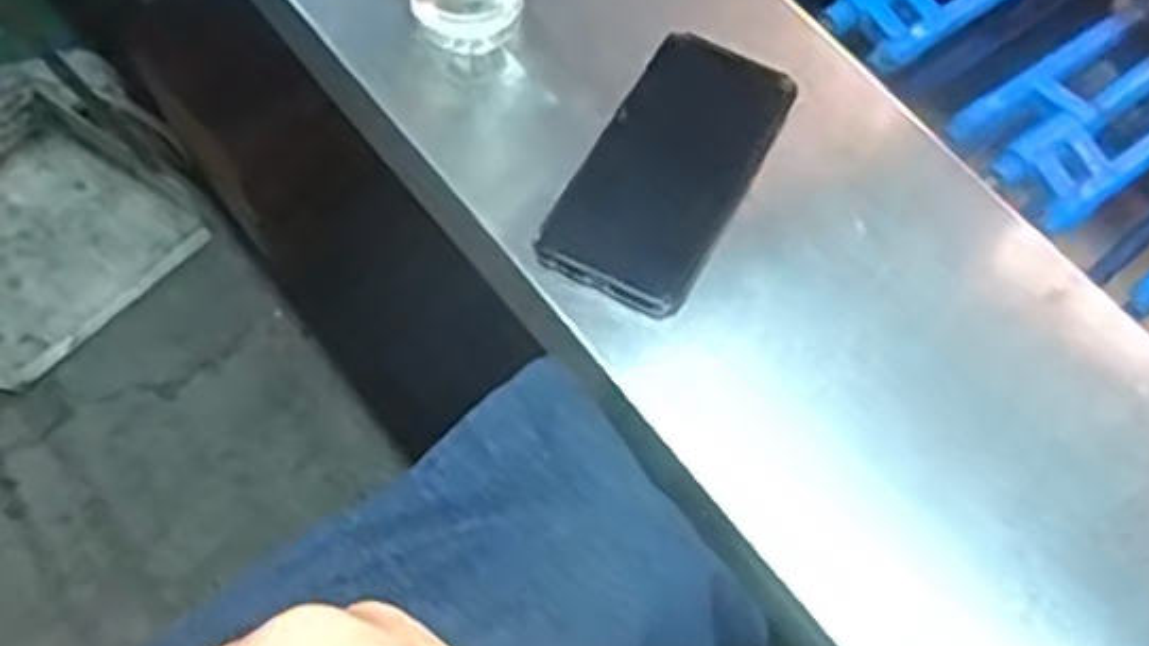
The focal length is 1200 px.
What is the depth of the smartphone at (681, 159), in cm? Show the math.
Opposite edges: (736, 53), (598, 292)
Real span across the view ≈ 14.4 cm
Apparent span = √((736 − 598)² + (292 − 53)²) = 276 px
Depth = focal length × real span / apparent span = 1200 × 14.4 / 276 = 62.6 cm
